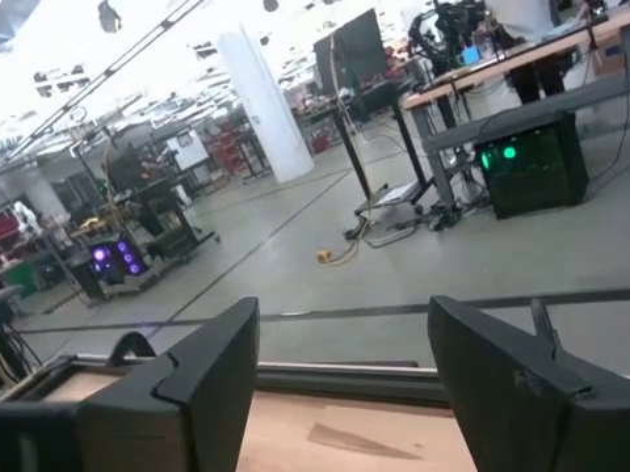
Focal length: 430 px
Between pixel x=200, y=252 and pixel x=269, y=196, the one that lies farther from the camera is pixel x=269, y=196.
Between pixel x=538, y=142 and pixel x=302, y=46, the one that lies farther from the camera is pixel x=302, y=46.
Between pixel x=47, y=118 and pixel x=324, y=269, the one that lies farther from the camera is pixel x=47, y=118.
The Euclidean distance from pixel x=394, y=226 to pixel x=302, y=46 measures 3.23m.
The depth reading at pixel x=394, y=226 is 3.21m.
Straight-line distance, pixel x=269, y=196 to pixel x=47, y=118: 2.84m.
